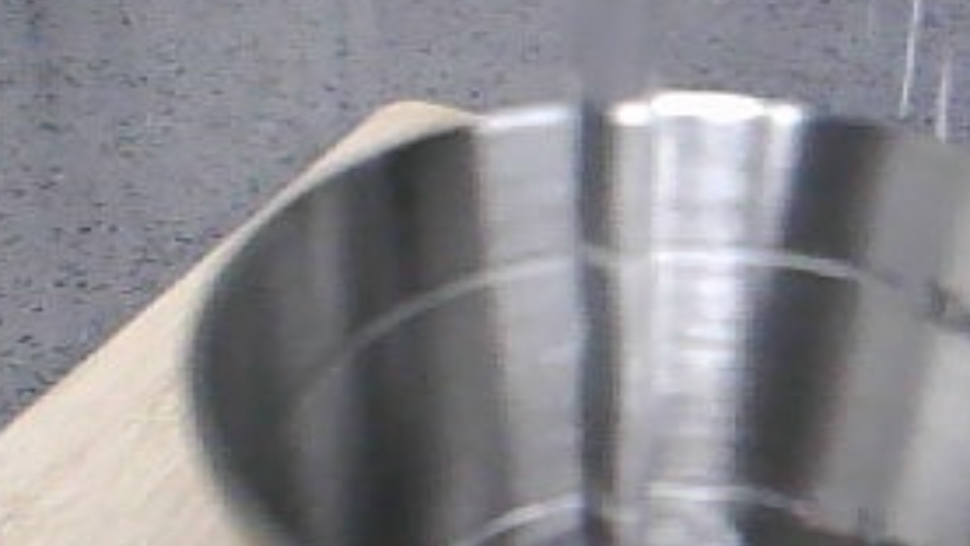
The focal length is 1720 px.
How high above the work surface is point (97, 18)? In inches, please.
It's 0.0 in up.
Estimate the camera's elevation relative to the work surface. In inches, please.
It's 7.7 in up.
